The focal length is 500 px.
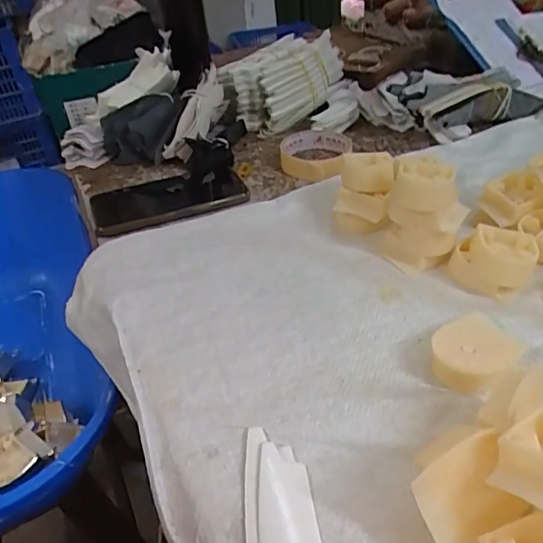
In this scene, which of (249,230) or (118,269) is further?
(249,230)

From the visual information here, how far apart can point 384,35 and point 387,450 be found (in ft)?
3.00

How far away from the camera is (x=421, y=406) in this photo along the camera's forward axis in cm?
32.5

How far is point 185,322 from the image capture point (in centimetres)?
40.1

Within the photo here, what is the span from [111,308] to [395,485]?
256 mm

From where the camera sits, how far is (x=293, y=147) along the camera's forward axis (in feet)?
2.11

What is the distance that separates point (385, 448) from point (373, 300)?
13.1 centimetres

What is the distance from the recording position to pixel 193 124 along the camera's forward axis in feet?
2.07

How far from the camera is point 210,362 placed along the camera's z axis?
368 millimetres

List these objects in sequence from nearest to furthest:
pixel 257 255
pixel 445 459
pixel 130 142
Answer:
pixel 445 459
pixel 257 255
pixel 130 142

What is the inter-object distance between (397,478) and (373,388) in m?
0.06

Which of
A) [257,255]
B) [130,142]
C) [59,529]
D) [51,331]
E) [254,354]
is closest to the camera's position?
[254,354]

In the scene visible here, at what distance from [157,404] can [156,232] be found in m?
0.20

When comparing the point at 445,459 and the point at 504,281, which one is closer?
the point at 445,459

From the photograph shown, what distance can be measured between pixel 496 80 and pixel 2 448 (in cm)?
71.1

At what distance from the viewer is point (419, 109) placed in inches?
24.64

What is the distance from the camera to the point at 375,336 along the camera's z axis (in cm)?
38.0

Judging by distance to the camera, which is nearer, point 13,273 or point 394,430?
point 394,430

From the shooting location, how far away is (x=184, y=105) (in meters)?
0.65

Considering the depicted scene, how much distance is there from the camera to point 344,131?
2.232 ft

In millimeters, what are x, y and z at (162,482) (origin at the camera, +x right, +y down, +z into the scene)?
(-68, 132, 310)

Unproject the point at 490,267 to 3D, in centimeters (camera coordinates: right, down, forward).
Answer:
(17.8, -0.3, 40.6)

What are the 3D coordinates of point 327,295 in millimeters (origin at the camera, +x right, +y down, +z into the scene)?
(47, 20, 416)
